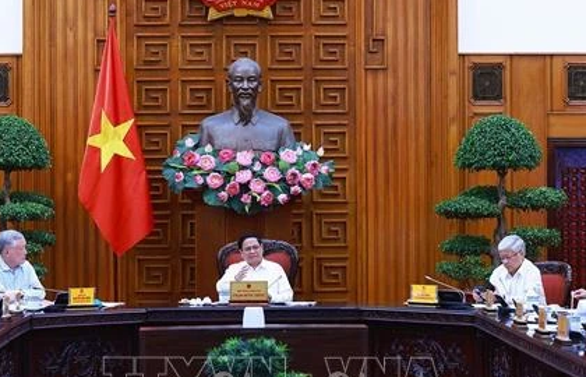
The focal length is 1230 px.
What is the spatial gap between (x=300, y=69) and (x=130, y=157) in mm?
1530

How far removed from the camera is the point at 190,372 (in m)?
5.71

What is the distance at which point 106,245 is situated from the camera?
30.8 feet

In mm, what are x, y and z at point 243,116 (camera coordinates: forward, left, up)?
(8768, 354, 514)

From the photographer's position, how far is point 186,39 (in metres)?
9.50

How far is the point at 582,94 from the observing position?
9.44m

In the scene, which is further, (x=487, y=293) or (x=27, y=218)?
(x=27, y=218)

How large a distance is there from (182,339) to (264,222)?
2.88m

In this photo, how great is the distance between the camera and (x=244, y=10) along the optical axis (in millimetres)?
9388

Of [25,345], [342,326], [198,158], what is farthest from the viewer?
[198,158]

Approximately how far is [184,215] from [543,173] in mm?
2769

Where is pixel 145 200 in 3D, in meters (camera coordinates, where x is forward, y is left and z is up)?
(8.94, 1.08, -0.09)

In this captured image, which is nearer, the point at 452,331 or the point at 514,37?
the point at 452,331

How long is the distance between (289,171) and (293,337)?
2.77m

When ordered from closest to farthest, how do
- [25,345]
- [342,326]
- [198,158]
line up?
[342,326] < [25,345] < [198,158]

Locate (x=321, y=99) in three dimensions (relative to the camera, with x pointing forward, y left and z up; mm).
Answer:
(9506, -221, 686)

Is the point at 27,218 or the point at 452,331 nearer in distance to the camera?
the point at 452,331

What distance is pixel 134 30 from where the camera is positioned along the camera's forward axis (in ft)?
31.1

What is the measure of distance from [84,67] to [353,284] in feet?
8.72

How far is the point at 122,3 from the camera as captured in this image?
9445mm

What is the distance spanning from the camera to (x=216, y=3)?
9347 millimetres

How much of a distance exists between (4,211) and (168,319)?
205 cm

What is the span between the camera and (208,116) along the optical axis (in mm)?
9374
